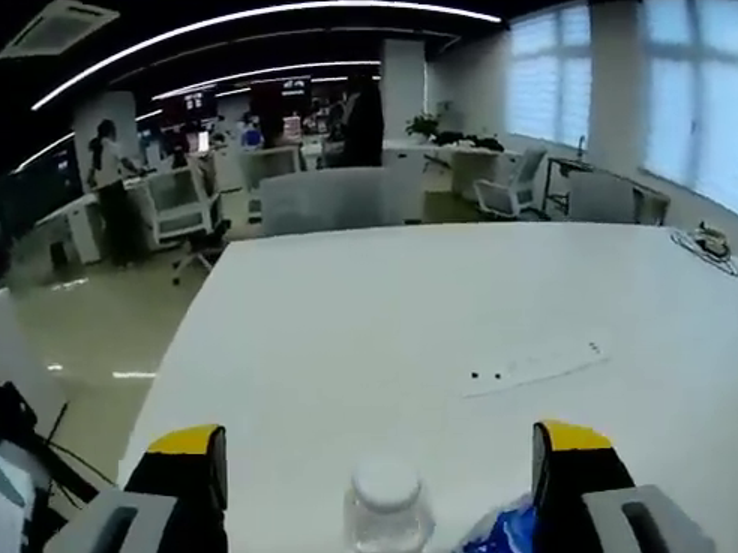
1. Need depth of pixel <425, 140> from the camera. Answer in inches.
128.5 inches
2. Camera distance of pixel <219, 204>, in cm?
247.3 centimetres
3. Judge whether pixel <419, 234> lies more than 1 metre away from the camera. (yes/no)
No
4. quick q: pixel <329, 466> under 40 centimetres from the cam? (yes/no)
Yes
